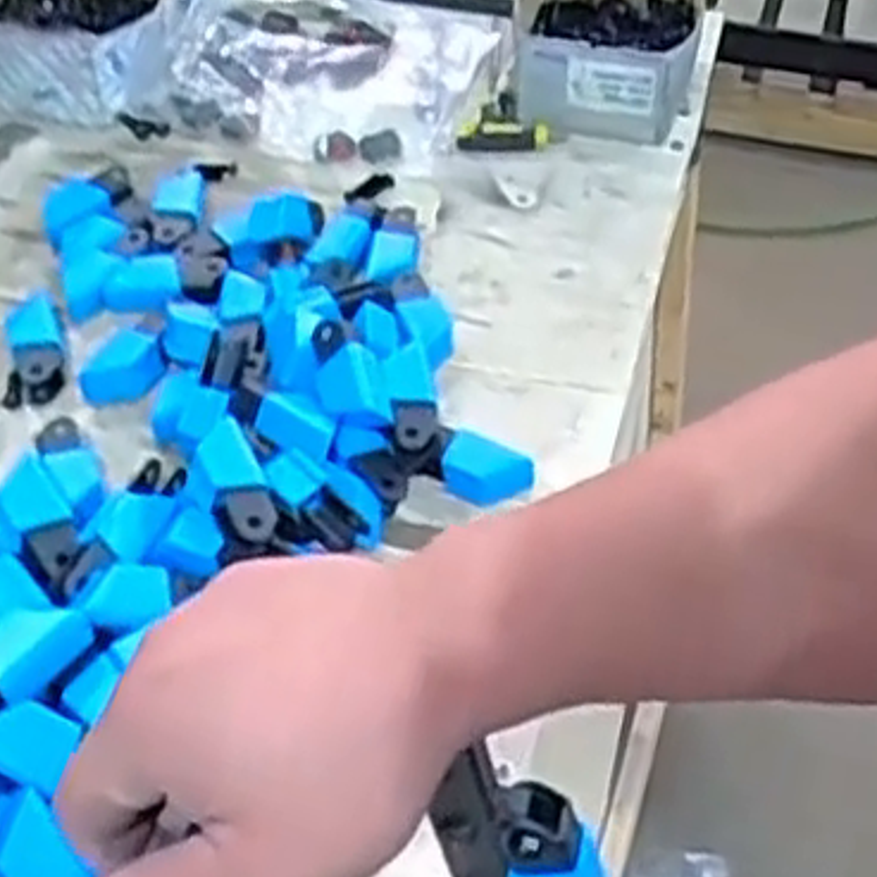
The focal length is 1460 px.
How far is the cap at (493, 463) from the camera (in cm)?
92.0
